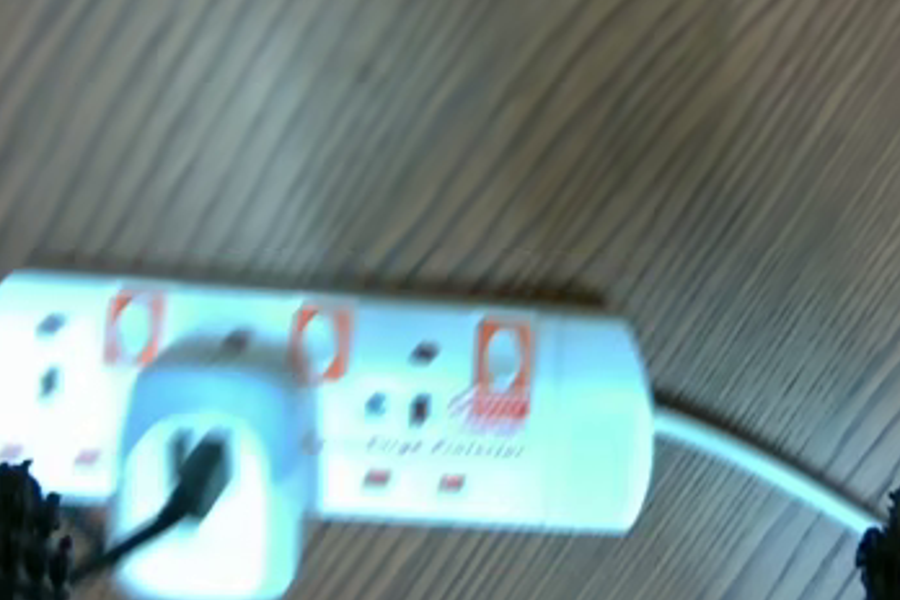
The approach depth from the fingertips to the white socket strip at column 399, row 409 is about 5 in.
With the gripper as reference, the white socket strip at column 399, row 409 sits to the left.
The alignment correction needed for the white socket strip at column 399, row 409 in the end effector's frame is 1 in left and 3 in down.
